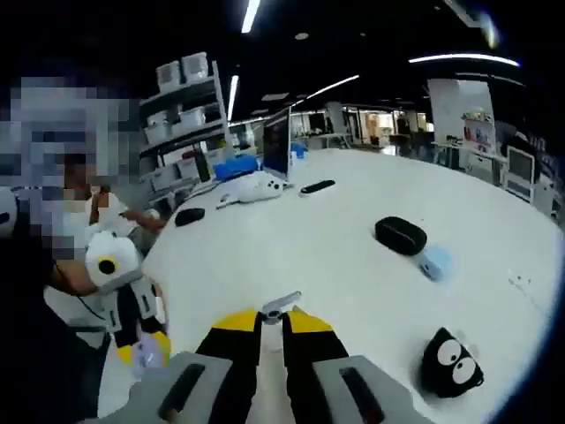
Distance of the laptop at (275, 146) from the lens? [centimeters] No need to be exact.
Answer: 66 centimeters.
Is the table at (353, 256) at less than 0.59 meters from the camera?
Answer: Yes.
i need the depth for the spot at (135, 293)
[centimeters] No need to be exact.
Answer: 17 centimeters.
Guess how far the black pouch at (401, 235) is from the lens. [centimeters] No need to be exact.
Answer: 22 centimeters.
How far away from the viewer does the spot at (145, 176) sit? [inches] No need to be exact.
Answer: 68 inches.
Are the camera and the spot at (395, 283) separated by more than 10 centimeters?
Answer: Yes.
